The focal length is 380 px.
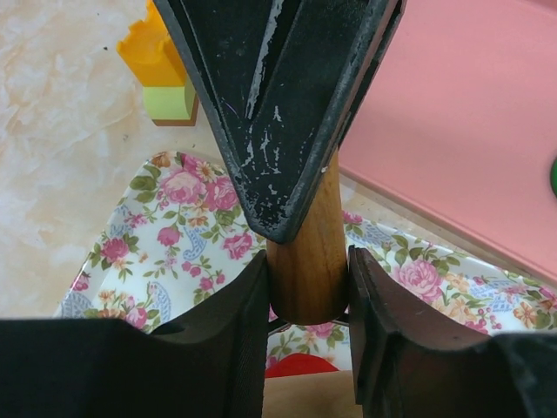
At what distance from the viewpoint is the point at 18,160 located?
0.315 m

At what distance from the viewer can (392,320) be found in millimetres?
78

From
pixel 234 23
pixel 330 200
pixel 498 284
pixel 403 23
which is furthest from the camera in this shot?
pixel 403 23

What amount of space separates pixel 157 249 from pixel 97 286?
0.046 m

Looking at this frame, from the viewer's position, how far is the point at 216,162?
0.290 m

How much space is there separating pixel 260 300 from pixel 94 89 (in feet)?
0.959

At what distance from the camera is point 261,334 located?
0.112m

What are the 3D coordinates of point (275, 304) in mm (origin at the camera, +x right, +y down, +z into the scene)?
(-1, 32, 128)

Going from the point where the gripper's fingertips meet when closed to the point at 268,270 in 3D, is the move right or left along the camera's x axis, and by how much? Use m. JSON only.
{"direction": "left", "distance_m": 0.018}

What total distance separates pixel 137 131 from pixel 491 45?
0.292 metres

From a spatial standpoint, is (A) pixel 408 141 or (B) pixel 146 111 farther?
(B) pixel 146 111

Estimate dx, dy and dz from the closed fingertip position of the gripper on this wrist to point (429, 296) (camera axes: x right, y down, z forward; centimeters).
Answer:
(8.4, 3.8, 8.8)

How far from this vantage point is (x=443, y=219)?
24.3 centimetres

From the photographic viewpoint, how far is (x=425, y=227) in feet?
0.827

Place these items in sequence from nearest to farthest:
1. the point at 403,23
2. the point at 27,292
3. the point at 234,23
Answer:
the point at 234,23 → the point at 27,292 → the point at 403,23

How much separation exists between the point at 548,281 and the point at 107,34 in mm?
401

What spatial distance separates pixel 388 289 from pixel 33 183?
303 mm

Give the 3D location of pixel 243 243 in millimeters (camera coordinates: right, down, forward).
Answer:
(-23, 24, 263)

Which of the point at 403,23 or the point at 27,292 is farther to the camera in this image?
the point at 403,23

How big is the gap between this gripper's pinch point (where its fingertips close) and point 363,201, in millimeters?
127

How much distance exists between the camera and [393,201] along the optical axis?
10.28 inches

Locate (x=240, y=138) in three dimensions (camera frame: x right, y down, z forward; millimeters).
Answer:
(-10, -19, 104)

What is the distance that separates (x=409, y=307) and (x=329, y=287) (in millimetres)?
39

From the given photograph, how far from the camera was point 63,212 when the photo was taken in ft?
0.964

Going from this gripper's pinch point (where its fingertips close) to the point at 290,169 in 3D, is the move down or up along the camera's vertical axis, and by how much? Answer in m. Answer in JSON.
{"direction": "up", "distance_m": 0.030}

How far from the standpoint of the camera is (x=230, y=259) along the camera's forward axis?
261 millimetres
